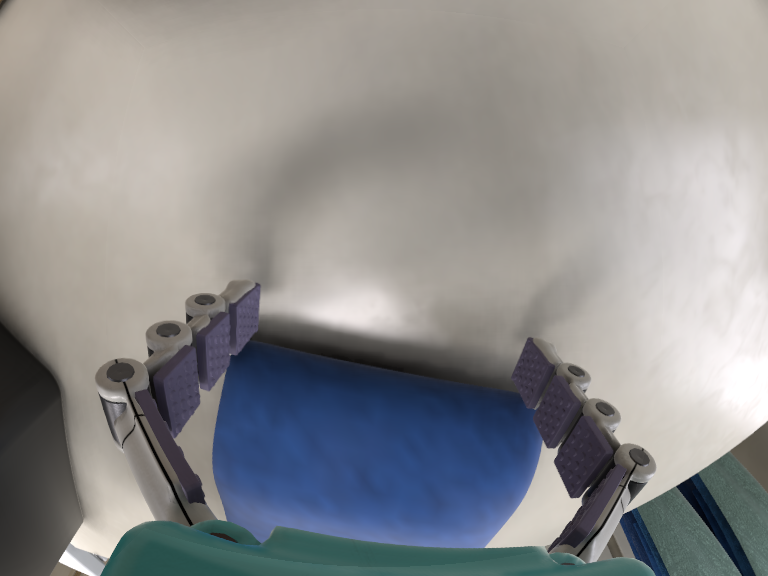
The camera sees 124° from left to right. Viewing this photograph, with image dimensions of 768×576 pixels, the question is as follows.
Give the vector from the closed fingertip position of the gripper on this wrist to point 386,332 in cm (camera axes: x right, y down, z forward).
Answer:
(-0.3, 0.2, 2.0)

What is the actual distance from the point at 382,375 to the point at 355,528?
0.079 metres

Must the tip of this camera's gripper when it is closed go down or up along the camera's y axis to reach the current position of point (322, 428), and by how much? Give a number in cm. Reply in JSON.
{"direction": "down", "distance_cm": 3.9}

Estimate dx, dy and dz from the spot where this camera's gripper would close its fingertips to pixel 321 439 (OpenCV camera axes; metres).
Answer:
(-0.030, 0.044, -0.009)

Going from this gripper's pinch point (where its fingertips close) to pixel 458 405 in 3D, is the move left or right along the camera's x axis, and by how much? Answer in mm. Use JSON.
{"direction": "right", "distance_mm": 29}

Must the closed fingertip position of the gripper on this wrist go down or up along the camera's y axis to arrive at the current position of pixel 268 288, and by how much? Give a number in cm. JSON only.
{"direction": "up", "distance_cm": 1.9}

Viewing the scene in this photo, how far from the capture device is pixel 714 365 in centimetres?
17.6

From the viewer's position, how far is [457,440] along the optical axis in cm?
14.3

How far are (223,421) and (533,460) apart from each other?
5.70 inches

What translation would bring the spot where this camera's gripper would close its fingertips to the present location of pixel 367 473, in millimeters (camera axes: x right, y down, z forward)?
(-11, 60, -10)

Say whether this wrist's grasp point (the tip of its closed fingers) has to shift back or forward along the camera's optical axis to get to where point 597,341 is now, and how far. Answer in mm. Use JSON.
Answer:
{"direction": "forward", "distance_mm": 21}

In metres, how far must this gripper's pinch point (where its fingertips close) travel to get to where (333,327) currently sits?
0.035

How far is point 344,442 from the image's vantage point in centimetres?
14.0

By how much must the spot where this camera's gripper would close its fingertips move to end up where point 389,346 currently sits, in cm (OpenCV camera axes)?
(-0.1, 0.9, 2.3)

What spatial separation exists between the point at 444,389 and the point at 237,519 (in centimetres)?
13.7

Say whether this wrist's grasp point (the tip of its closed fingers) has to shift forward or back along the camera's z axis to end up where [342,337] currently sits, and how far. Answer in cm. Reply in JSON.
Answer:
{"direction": "forward", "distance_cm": 2.2}

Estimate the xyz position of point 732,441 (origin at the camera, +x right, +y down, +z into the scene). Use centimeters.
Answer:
(35.4, 15.6, 21.1)

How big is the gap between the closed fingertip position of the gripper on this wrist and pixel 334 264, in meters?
0.041

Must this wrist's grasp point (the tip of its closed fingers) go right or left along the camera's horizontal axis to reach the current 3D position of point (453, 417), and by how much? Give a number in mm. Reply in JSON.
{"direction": "right", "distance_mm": 26}

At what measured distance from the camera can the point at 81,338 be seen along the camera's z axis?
17.9cm
